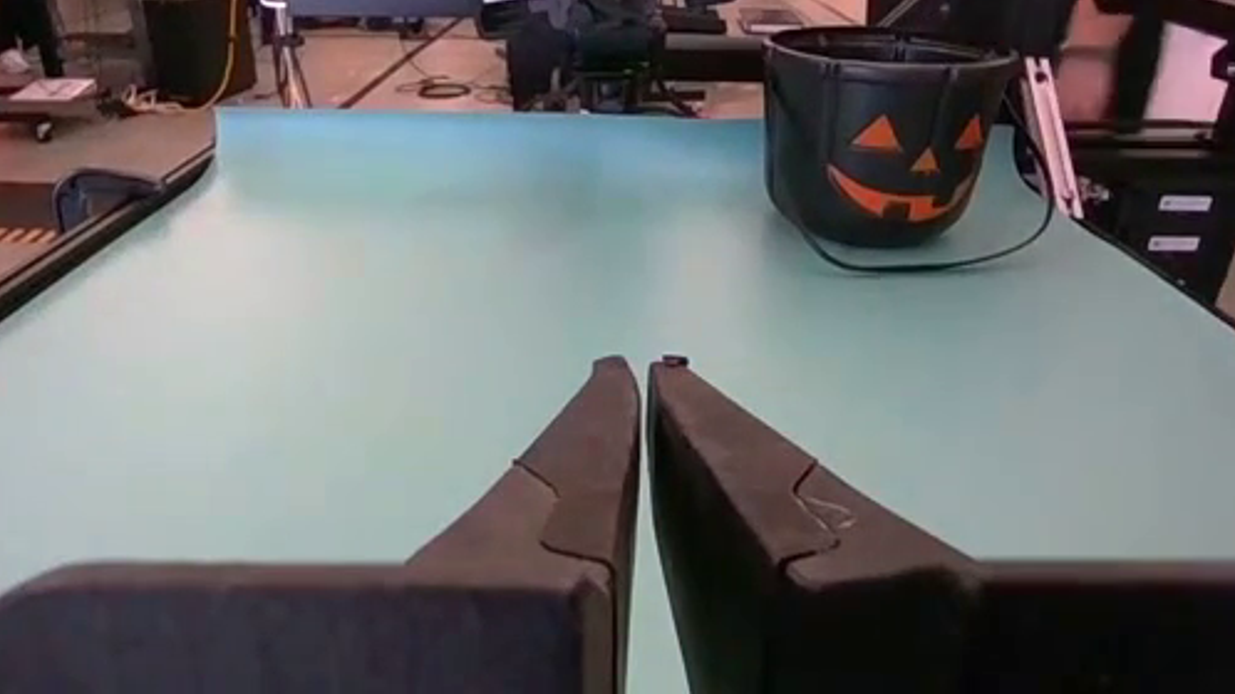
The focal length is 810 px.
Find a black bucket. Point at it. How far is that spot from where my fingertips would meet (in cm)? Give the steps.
Where the fingertips would meet: pixel (644, 397), depth ≈ 11.0 cm
Black bucket: pixel (886, 97), depth ≈ 50.7 cm
Forward = object depth - fingertip depth = 50.7 - 11.0 = 39.7 cm
Right of the fingertips ≈ 19.0 cm
Down from the fingertips ≈ -12.0 cm
Distance = √(forward² + right² + down²) = √(39.7² + 19.0² + (-12.0)²) = 45.6 cm
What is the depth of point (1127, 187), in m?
0.76
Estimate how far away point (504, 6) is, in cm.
57.9
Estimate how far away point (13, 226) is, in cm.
276.5
